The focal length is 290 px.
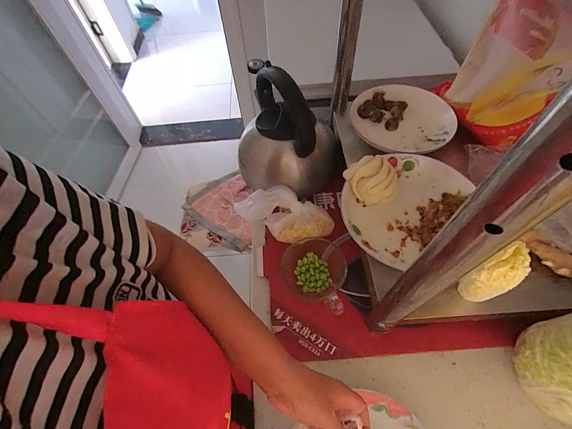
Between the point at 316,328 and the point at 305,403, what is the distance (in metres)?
0.193

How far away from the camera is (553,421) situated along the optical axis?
0.417 metres

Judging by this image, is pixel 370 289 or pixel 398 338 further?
pixel 370 289

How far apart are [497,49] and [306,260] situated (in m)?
0.472

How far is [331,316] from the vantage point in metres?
0.488

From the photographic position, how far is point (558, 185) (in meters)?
0.140

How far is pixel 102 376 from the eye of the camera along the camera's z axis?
19.8 cm

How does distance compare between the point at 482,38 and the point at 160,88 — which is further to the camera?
the point at 160,88

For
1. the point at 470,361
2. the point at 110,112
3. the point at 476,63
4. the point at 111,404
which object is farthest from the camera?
the point at 110,112

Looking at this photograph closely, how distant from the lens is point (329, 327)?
0.484 m

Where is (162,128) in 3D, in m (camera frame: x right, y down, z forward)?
(-0.690, -0.479, 1.619)

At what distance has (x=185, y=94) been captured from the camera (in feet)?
5.851

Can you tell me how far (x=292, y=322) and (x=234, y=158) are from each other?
131.2 centimetres

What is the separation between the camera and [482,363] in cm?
45.5

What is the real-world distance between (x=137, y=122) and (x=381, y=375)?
66.51 inches

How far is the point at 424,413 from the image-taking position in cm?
42.8

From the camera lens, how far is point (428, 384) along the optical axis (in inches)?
17.59

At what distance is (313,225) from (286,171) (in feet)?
0.389

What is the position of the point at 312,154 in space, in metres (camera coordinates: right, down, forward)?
(0.050, -0.114, 0.551)

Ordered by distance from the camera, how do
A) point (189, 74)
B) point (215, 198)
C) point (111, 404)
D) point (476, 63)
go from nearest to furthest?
point (111, 404) < point (476, 63) < point (215, 198) < point (189, 74)

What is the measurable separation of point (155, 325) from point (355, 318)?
34.2 cm

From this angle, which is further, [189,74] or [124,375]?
[189,74]

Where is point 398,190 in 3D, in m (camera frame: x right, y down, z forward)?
(0.191, -0.042, 0.496)
